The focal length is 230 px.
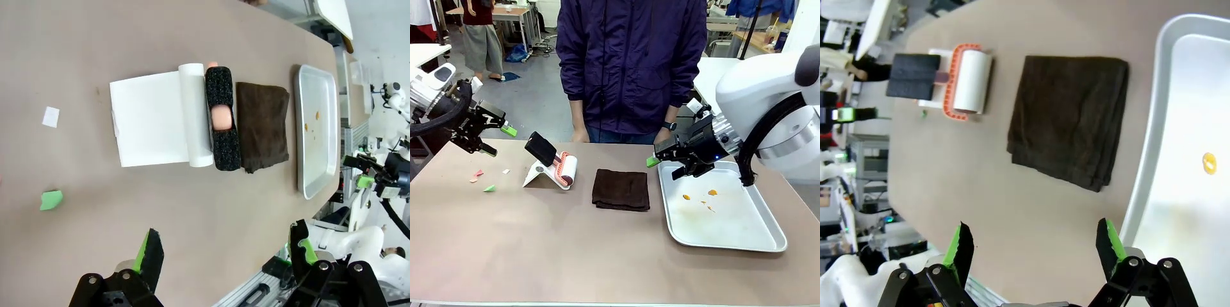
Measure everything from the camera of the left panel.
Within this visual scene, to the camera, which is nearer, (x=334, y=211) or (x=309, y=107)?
(x=309, y=107)

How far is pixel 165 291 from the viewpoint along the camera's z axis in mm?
332

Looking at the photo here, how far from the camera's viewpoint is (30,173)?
19.7 cm

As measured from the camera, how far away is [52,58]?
0.646 feet

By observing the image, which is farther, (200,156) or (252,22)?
(252,22)

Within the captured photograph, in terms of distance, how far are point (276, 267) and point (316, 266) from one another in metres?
0.814

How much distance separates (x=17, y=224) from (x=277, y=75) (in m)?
0.542

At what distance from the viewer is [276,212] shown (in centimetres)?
53.8

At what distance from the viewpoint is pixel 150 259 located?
110 mm

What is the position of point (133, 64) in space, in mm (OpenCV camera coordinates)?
(-90, -116, 266)

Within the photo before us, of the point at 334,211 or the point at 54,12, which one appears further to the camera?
the point at 334,211

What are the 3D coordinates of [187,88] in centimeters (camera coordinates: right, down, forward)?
(-1.7, -6.9, 22.7)

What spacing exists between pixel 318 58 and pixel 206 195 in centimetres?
61.7

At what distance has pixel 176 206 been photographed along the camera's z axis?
1.097ft

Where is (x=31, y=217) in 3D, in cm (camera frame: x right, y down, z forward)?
(-19.0, 6.7, 19.8)

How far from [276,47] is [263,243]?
0.465 metres

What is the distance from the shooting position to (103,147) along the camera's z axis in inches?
9.99

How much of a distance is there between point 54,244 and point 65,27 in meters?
0.249

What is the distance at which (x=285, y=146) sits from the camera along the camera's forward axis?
0.512 metres

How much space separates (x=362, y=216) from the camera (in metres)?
2.139

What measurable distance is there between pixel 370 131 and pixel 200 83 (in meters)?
3.676

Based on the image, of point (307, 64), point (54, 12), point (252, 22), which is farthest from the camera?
point (307, 64)

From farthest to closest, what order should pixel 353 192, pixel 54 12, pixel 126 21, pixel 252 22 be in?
1. pixel 353 192
2. pixel 252 22
3. pixel 126 21
4. pixel 54 12
